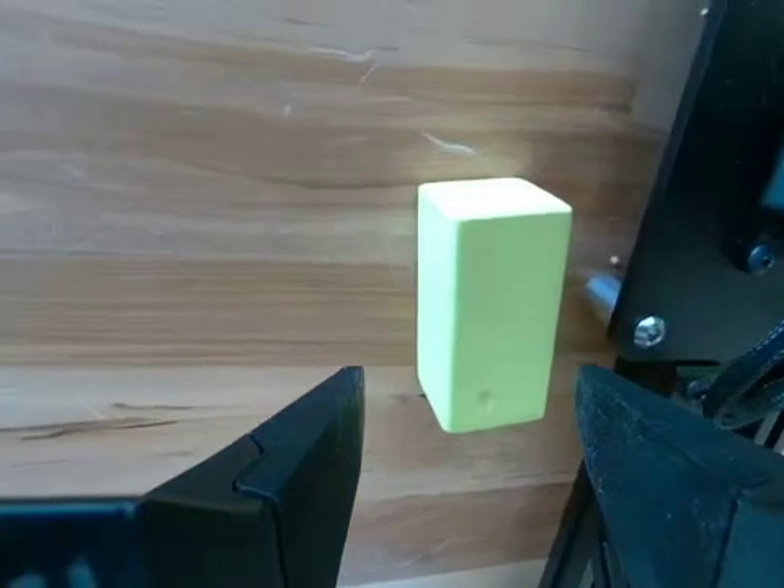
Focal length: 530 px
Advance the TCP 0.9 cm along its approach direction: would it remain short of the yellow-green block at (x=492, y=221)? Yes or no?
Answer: yes
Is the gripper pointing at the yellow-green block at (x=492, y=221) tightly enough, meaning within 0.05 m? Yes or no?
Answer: yes
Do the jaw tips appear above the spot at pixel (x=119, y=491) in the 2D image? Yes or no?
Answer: yes
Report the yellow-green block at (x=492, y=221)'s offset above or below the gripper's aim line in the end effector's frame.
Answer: up: 2.9 cm
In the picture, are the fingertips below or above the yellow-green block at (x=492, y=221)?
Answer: below
